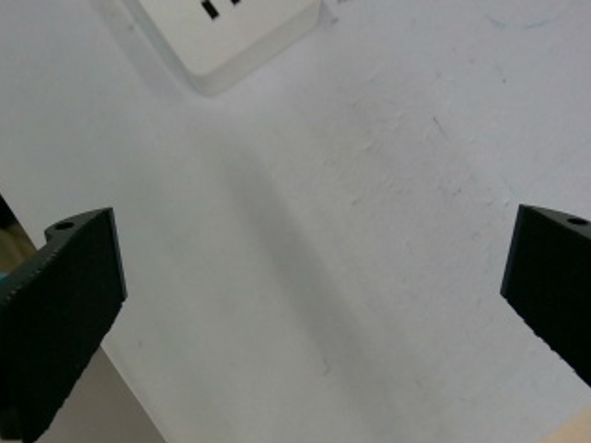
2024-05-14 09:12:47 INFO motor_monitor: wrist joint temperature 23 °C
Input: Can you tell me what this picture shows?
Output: Two dark gripper fingers sit at either side of a scuffed, pale surface, with part of a white object with dark slots at the top edge.
Input: Identify whichever of the spot at pixel (204, 45) and the spot at pixel (514, 156) lies farther from the camera.
Output: the spot at pixel (514, 156)
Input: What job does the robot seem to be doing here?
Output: It's hard to tell, as the gripper is open and holding nothing, though it may be moving around near a wall or board.
Input: What's the range from the camera to the spot at pixel (243, 73)? No need to be exact. Write numbers in words.
Output: two hundred thirty-three millimetres
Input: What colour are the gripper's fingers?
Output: Black
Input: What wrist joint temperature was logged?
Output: The logged wrist joint temperature was 23 °C.
Input: What's the depth to the spot at pixel (415, 178)? No need to be exact. Write numbers in words.
Output: two hundred thirty-nine millimetres
Input: The spot at (226, 32) is how far from the camera? No need to be exact. Write numbers in words.
Output: two hundred eleven millimetres
